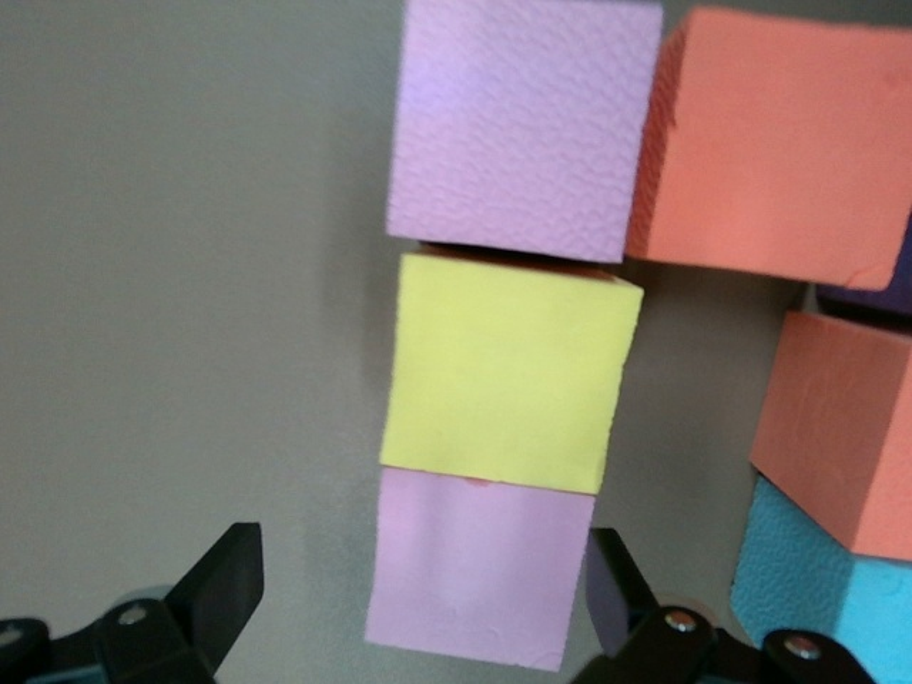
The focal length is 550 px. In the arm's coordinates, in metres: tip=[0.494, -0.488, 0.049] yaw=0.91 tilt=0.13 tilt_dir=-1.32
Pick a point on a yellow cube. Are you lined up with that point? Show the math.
Yellow cube: pixel (506, 371)
Going straight down, the gripper lands at: (425, 556)
Gap right in the image ≈ 0.024 m
Gap up in the image ≈ 0.058 m
Image right, in the arm's axes = (cos(yaw), sin(yaw)) = (cos(0.91), sin(0.91)) = (0.614, 0.790)
Image up, in the arm's axes = (-sin(yaw), cos(yaw)) = (-0.790, 0.614)
Move = gap right × image right + gap up × image up = 0.024 × (0.614, 0.790) + 0.058 × (-0.790, 0.614) = (-0.031, 0.055) m
Target = tip + move = (0.494, -0.488) + (-0.031, 0.055) = (0.463, -0.433) m
Length of the move = √((-0.031)² + 0.055²) = 0.063 m
Lined up (within 0.02 m)? 0.063 ≥ 0.02, so no
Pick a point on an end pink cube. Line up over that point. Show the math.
End pink cube: pixel (478, 572)
Going straight down, the gripper lands at: (425, 556)
Gap right in the image ≈ 0.015 m
Gap up in the image ≈ -0.003 m
Image right, in the arm's axes = (cos(yaw), sin(yaw)) = (cos(0.91), sin(0.91)) = (0.614, 0.790)
Image up, in the arm's axes = (-sin(yaw), cos(yaw)) = (-0.790, 0.614)
Move = gap right × image right + gap up × image up = 0.015 × (0.614, 0.790) + (-0.003) × (-0.790, 0.614) = (0.012, 0.010) m
Target = tip + move = (0.494, -0.488) + (0.012, 0.010) = (0.506, -0.478) m
Length of the move = √(0.012² + 0.010²) = 0.016 m
Lined up before moving (within 0.02 m)? 0.016 < 0.02, so yes
